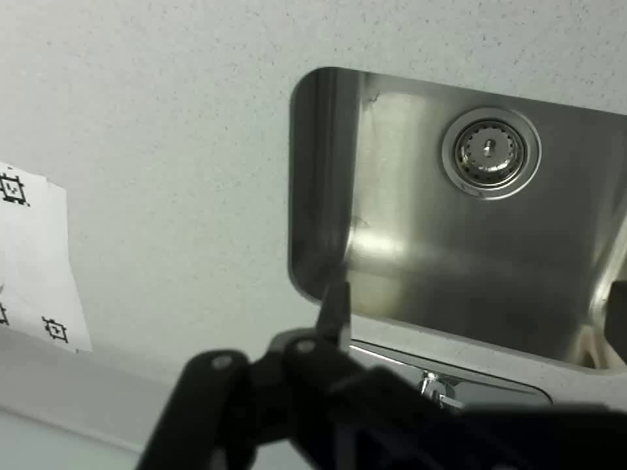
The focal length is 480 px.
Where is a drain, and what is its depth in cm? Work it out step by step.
Pixel: (490, 144)
Edge pixels: (443, 153), (539, 153)
Size in the image = 539 - 443 = 96 px
True size ≈ 11.4 cm
Depth = focal length × true size / size in the image = 480 × 11.4 / 96 = 57.0 cm
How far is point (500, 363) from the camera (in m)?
0.53
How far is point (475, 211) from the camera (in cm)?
61.6
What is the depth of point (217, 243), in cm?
54.4
